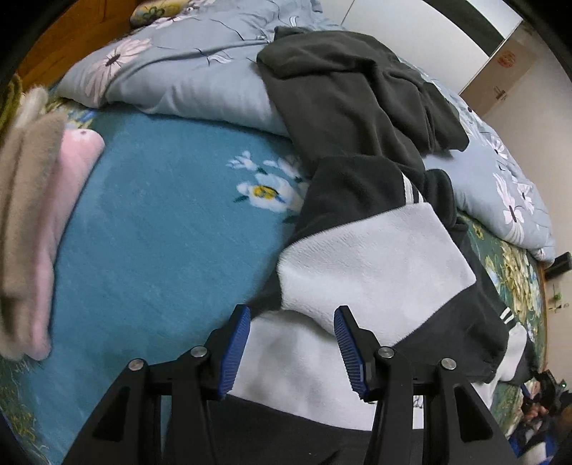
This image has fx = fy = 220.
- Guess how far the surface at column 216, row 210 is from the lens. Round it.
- Looks like 24 centimetres.
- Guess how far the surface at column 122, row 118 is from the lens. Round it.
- Looks like 25 centimetres.
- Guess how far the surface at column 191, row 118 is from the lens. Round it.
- Looks like 28 centimetres.
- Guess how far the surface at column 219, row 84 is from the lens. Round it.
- Looks like 26 centimetres.
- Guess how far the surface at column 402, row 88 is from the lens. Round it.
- Looks like 25 centimetres.
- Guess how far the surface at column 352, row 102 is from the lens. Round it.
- Looks like 26 centimetres.
